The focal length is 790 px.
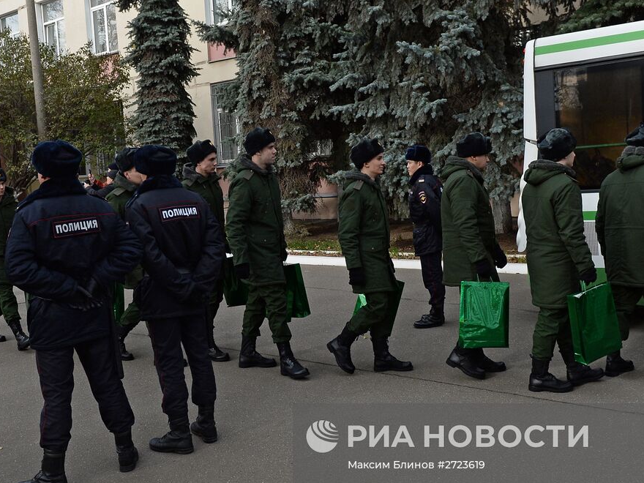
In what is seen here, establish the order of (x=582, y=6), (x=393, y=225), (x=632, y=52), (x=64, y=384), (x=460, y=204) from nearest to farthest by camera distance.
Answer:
(x=64, y=384) → (x=460, y=204) → (x=632, y=52) → (x=582, y=6) → (x=393, y=225)

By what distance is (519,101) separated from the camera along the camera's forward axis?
1261 centimetres

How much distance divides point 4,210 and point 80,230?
438 cm

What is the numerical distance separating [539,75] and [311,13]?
23.6 ft

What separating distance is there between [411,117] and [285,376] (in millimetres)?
7638

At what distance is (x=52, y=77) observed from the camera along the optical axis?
59.9ft

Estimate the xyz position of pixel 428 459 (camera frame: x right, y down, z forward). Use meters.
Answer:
(0.59, 1.21, 4.47)

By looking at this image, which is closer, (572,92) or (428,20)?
(572,92)

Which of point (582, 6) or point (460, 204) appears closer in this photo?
point (460, 204)

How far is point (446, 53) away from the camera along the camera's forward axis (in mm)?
12396

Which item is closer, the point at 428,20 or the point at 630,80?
the point at 630,80

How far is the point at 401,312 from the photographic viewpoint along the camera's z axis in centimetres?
879

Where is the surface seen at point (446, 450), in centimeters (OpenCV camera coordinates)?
(71, 119, 459)

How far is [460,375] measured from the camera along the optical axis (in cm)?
612

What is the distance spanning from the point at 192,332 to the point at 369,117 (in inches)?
370

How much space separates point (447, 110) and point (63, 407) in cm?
1014

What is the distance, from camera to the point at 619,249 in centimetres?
597

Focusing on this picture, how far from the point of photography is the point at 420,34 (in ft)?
43.9

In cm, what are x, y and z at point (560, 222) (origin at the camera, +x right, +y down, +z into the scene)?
(157, -13, 530)

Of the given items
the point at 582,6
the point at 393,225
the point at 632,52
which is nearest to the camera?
the point at 632,52

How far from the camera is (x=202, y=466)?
14.8 feet

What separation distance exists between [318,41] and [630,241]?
9602 millimetres

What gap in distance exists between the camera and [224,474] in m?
4.36
